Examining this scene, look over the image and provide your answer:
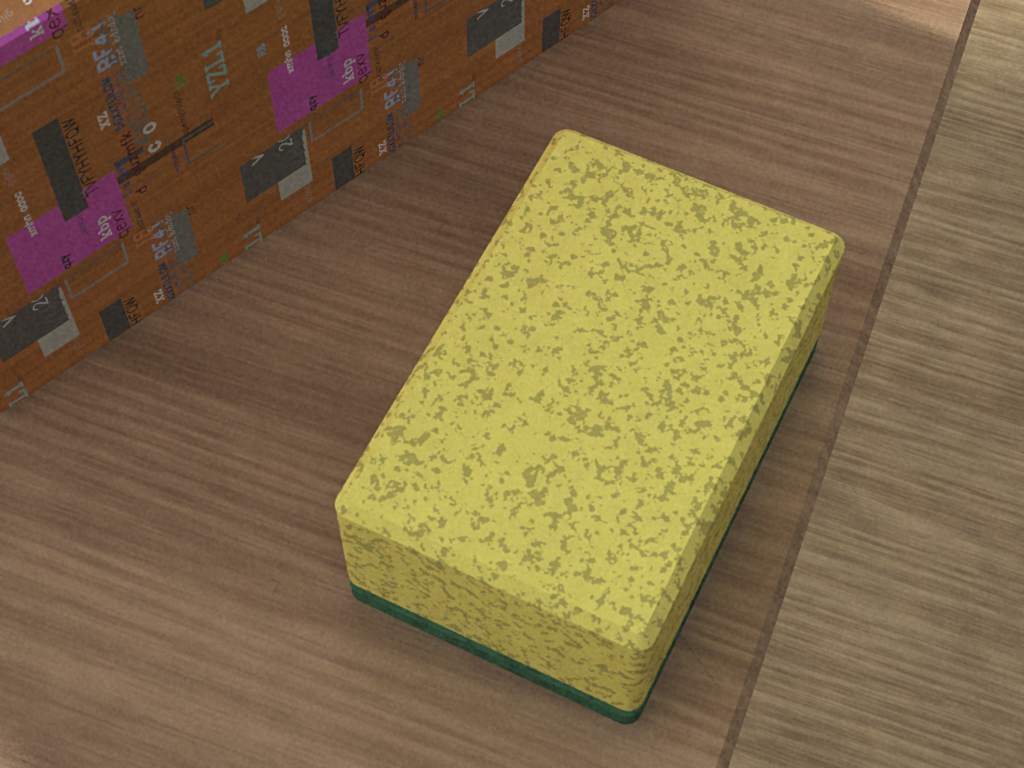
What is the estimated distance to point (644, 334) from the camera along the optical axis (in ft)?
1.012

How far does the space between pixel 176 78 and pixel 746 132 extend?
0.411 feet

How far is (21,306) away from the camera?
0.324m

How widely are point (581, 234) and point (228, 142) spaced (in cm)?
6.8

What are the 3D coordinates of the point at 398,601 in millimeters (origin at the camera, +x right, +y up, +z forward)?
(-20, -38, 315)

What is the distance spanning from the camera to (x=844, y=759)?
110.1 cm

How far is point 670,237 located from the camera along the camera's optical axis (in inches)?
12.53

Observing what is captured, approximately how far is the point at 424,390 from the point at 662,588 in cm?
5.2

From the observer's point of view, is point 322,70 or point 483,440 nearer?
point 483,440

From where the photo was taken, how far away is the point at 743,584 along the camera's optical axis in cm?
32.7

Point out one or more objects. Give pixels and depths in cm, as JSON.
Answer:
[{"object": "sponge", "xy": [588, 422], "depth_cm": 30.0}]

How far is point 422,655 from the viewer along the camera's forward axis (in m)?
0.320

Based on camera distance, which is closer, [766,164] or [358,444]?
[358,444]

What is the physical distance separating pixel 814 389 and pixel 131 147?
0.134 meters

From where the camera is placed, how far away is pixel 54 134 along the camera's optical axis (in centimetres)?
29.8

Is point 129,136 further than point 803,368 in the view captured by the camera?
No

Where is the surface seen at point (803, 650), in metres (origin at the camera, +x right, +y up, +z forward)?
(0.182, -0.166, 1.135)

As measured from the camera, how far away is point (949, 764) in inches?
43.29
